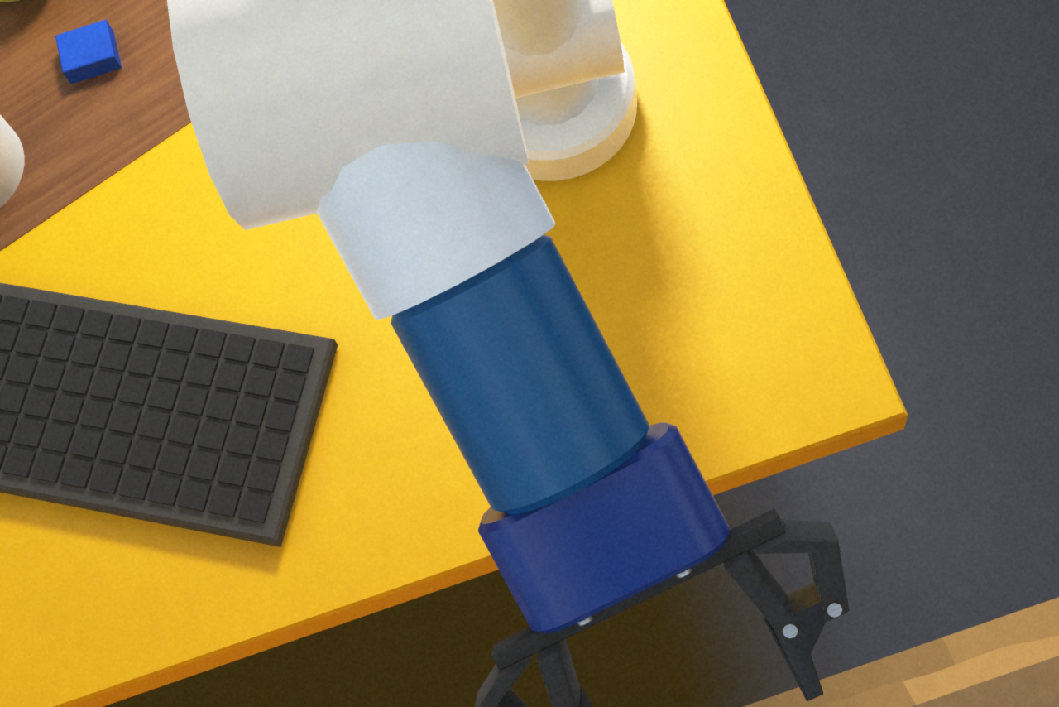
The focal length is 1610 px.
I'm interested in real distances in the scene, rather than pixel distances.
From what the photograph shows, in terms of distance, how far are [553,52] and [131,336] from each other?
316mm

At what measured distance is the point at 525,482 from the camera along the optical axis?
1.558ft

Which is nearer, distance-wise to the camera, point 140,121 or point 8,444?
point 8,444

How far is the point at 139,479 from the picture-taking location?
0.958 meters

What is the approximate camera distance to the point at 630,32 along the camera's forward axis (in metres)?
1.051

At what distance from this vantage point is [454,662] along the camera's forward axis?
1672 millimetres

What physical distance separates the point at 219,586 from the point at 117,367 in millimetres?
152

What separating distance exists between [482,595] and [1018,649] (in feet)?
3.709

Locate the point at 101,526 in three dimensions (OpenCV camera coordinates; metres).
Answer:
(-0.258, 0.104, 0.969)

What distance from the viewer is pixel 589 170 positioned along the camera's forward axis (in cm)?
101.1

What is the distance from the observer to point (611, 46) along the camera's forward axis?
0.913 meters

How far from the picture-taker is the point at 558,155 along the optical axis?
987mm

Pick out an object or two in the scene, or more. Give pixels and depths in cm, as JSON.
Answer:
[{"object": "block", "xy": [88, 51], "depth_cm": 107.8}]

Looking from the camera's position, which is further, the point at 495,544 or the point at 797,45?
the point at 797,45

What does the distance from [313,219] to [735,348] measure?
11.11 inches

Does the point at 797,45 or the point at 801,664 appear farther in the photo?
the point at 797,45

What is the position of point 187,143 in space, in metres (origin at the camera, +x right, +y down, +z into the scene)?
(-0.225, -0.138, 1.061)

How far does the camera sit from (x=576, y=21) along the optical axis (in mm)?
897
